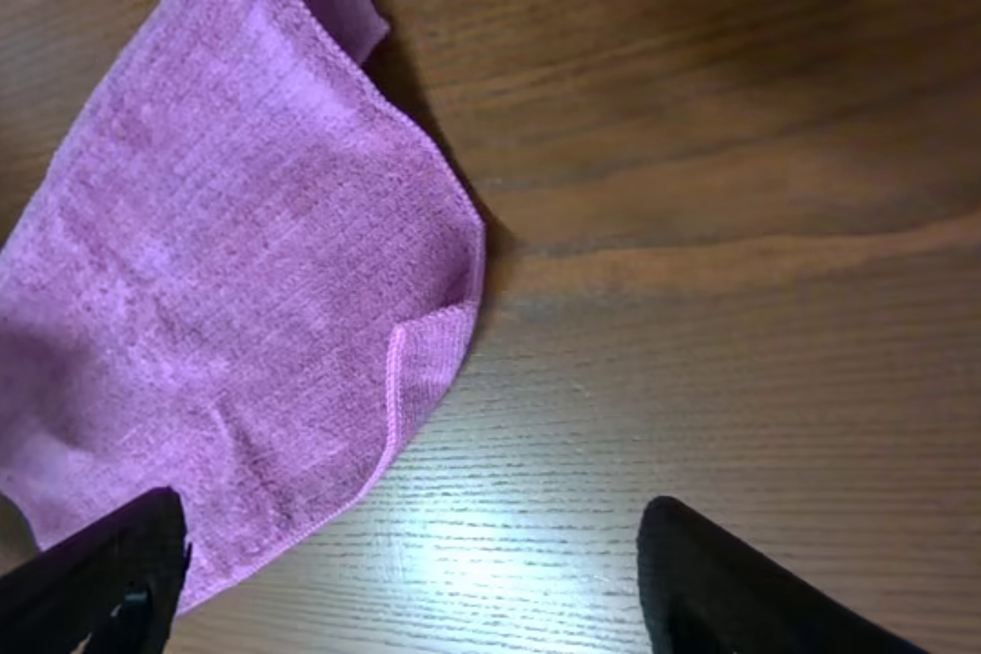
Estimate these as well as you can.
sideways move to the cloth @ (206, 347): Left 0.094 m.
the cloth @ (206, 347) approach depth from the jaw tips: 0.168 m.
